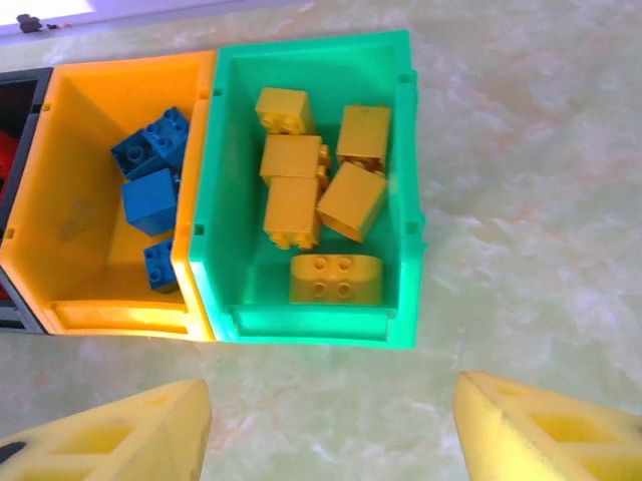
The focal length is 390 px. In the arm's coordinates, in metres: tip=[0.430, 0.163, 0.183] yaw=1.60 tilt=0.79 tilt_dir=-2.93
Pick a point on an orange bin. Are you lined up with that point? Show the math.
Orange bin: pixel (72, 258)
Spot straight below the gripper: (377, 383)
Gap right in the picture: about -0.203 m
Gap up in the picture: about 0.085 m
Picture right, in the arm's axes = (cos(yaw), sin(yaw)) = (cos(1.60), sin(1.60)) = (-0.029, 1.000)
Picture up, in the arm's axes = (-sin(yaw), cos(yaw)) = (-1.000, -0.029)
Move = gap right * picture right + gap up * picture up = -0.203 * (-0.029, 1.000) + 0.085 * (-1.000, -0.029) = (-0.079, -0.205) m
Target = tip + move = (0.430, 0.163) + (-0.079, -0.205) = (0.351, -0.042) m
Length of the move = sqrt((-0.079)^2 + (-0.205)^2) = 0.220 m
Lined up (within 0.02 m)? 0.220 >= 0.02, so no
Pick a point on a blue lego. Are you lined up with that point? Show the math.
Blue lego: pixel (162, 276)
Spot straight below the gripper: (377, 383)
Gap right in the picture: about -0.141 m
Gap up in the picture: about 0.072 m
Picture right, in the arm's axes = (cos(yaw), sin(yaw)) = (cos(1.60), sin(1.60)) = (-0.029, 1.000)
Picture up, in the arm's axes = (-sin(yaw), cos(yaw)) = (-1.000, -0.029)
Move = gap right * picture right + gap up * picture up = -0.141 * (-0.029, 1.000) + 0.072 * (-1.000, -0.029) = (-0.068, -0.143) m
Target = tip + move = (0.430, 0.163) + (-0.068, -0.143) = (0.362, 0.020) m
Length of the move = sqrt((-0.068)^2 + (-0.143)^2) = 0.158 m
Lined up (within 0.02 m)? 0.158 >= 0.02, so no
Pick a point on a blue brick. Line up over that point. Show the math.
Blue brick: pixel (166, 134)
Spot straight below the gripper: (377, 383)
Gap right in the picture: about -0.139 m
Gap up in the picture: about 0.172 m
Picture right, in the arm's axes = (cos(yaw), sin(yaw)) = (cos(1.60), sin(1.60)) = (-0.029, 1.000)
Picture up, in the arm's axes = (-sin(yaw), cos(yaw)) = (-1.000, -0.029)
Move = gap right * picture right + gap up * picture up = -0.139 * (-0.029, 1.000) + 0.172 * (-1.000, -0.029) = (-0.168, -0.144) m
Target = tip + move = (0.430, 0.163) + (-0.168, -0.144) = (0.262, 0.019) m
Length of the move = sqrt((-0.168)^2 + (-0.144)^2) = 0.221 m
Lined up before moving (within 0.02 m)? 0.221 >= 0.02, so no
